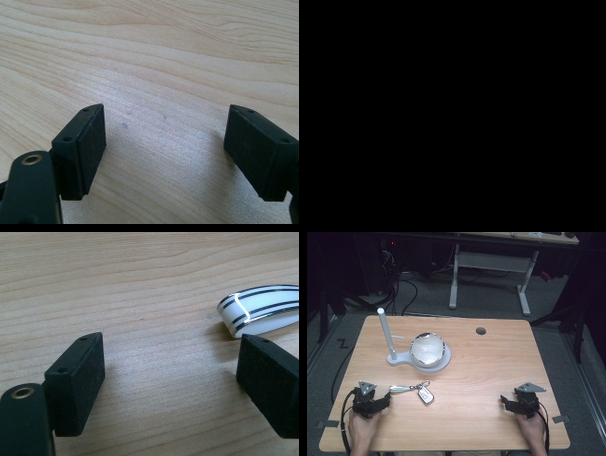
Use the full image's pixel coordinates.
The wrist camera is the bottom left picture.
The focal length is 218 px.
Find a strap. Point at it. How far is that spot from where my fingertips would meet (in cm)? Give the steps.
Where the fingertips would meet: pixel (169, 350), depth ≈ 11.4 cm
Strap: pixel (280, 306), depth ≈ 10.4 cm
Forward = object depth - fingertip depth = 10.4 - 11.4 = -1.0 cm
Right of the fingertips ≈ 5.3 cm
Down from the fingertips ≈ -2.2 cm
Distance = √(forward² + right² + down²) = √((-1.0)² + 5.3² + (-2.2)²) = 5.8 cm
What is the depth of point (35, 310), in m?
0.13
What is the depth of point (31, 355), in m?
0.11
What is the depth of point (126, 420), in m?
0.10
